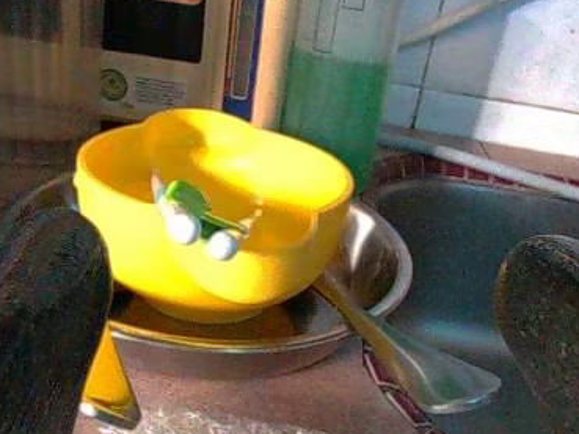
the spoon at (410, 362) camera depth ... 17.7 cm
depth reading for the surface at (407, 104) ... 55.0 cm
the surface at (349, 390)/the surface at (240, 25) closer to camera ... the surface at (349, 390)
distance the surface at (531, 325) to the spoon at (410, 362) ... 8.4 cm
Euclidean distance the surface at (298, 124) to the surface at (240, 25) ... 6.6 cm
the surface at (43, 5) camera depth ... 33.4 cm
